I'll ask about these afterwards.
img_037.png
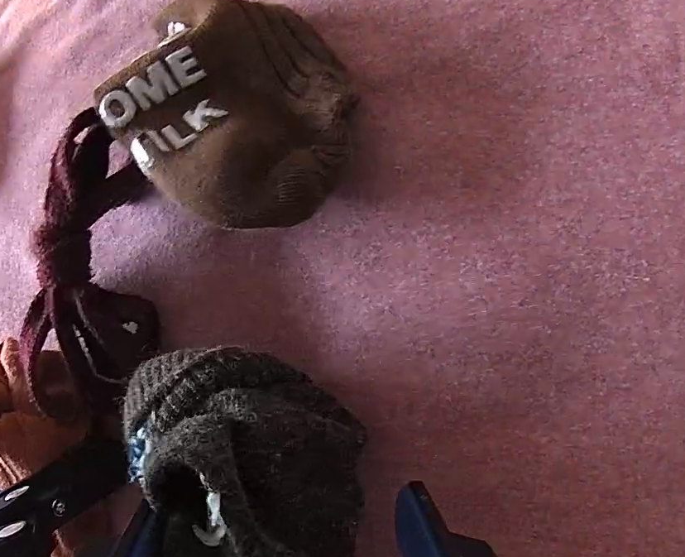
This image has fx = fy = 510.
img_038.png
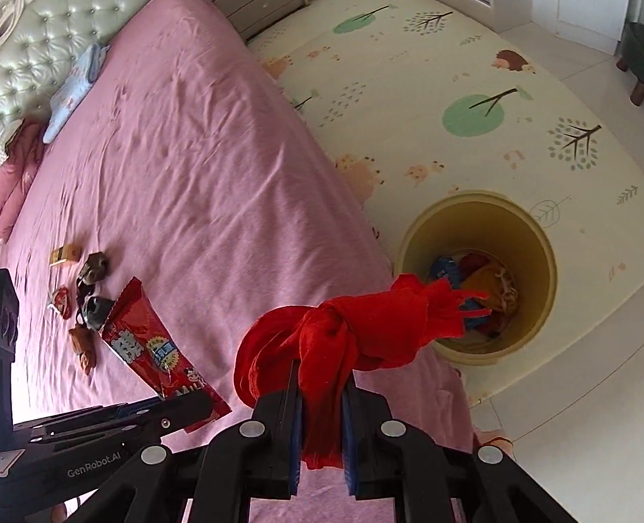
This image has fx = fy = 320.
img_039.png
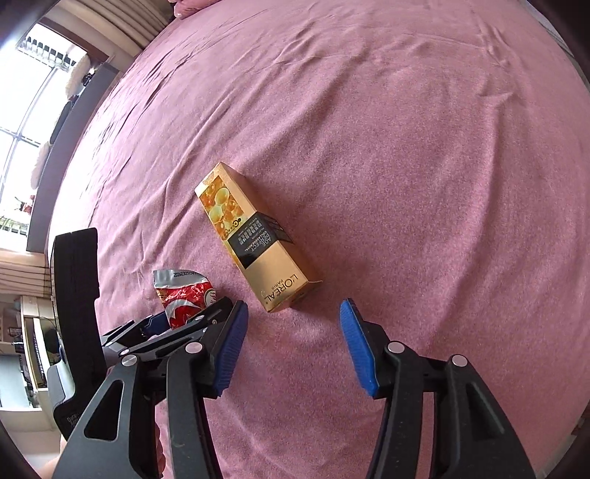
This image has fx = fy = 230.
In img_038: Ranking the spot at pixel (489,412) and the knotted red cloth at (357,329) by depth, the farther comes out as the spot at pixel (489,412).
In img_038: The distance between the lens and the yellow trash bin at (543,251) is 44.2 centimetres.
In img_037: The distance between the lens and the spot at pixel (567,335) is 11.6 centimetres.
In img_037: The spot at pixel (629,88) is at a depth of 11.4 centimetres.
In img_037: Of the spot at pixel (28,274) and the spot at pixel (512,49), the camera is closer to the spot at pixel (512,49).
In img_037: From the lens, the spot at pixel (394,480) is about 12.5 centimetres away.
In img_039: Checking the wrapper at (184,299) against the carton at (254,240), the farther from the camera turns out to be the wrapper.
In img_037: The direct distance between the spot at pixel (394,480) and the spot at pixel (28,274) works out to 15.9 centimetres.
